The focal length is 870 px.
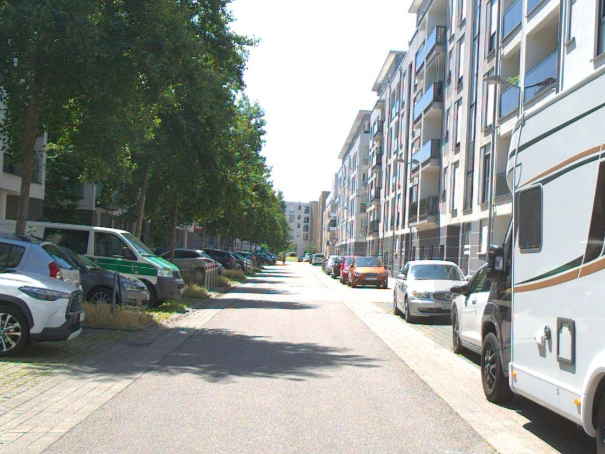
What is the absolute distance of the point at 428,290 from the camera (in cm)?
2009

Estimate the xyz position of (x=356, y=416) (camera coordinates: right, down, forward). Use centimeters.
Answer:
(52, 173, 828)

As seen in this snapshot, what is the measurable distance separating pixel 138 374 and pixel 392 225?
54.8 metres

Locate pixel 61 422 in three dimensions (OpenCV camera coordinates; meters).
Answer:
(-2.13, 1.65, 7.76)

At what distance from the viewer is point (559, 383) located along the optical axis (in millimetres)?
6668

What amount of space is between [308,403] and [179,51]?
9391mm

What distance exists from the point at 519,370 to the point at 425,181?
136 ft

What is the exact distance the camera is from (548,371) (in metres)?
7.07

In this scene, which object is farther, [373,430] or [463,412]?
[463,412]

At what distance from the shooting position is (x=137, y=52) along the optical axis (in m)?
16.2

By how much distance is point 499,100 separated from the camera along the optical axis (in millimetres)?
32698

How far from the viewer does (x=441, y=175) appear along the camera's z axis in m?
44.8

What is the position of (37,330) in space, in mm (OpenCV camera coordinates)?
(-3624, 1344, 12072)

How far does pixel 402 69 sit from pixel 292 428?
194ft

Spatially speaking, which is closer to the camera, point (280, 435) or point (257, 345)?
point (280, 435)

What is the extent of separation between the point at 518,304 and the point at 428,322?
1236cm

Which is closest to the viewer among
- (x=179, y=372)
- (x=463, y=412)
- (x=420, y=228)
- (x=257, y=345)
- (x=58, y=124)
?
(x=463, y=412)

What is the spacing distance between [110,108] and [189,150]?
12396 millimetres

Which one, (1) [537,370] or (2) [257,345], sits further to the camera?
(2) [257,345]

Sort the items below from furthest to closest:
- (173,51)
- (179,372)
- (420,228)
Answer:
(420,228) > (173,51) > (179,372)

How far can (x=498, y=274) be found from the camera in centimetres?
877

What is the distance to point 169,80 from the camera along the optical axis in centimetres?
1667

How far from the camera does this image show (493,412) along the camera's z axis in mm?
8567
